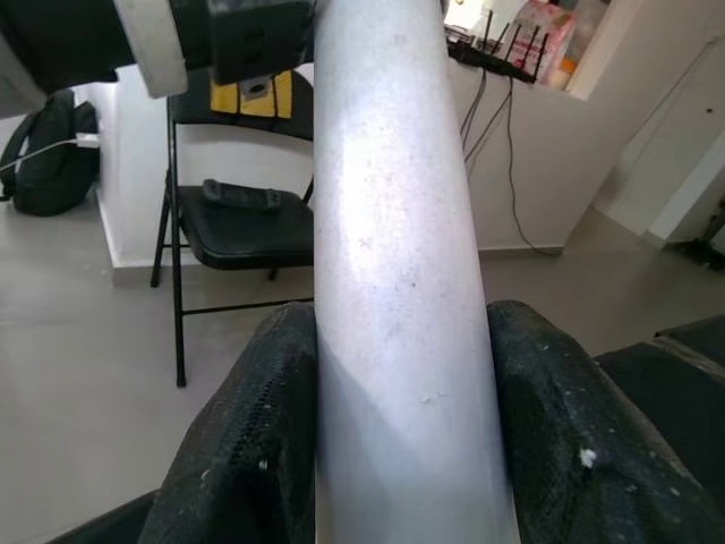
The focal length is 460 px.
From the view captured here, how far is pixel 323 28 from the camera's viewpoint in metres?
0.114

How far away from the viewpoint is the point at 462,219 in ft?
0.301

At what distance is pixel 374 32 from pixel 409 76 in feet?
0.048

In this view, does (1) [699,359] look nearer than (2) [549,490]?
No

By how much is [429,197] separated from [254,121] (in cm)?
117.9

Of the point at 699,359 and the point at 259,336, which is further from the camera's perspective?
the point at 699,359

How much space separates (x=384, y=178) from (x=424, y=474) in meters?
0.053

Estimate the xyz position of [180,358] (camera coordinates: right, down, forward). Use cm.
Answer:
(-41.5, 20.7, 104.9)

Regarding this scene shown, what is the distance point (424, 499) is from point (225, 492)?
0.103ft

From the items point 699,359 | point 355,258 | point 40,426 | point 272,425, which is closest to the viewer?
point 272,425

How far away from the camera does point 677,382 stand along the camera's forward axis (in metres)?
0.487

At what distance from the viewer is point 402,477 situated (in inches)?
2.80

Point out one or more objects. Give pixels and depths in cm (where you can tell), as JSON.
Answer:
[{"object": "black folding chair", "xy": [232, 215]}, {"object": "tube", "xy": [397, 283], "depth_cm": 8.1}, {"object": "dark backpack", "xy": [44, 170]}]

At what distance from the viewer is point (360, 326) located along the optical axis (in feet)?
0.261

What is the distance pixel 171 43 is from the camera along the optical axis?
0.124m

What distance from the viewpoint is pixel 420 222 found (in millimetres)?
86

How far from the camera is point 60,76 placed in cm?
14.0

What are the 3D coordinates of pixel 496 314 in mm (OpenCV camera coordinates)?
(25, 9, 87)
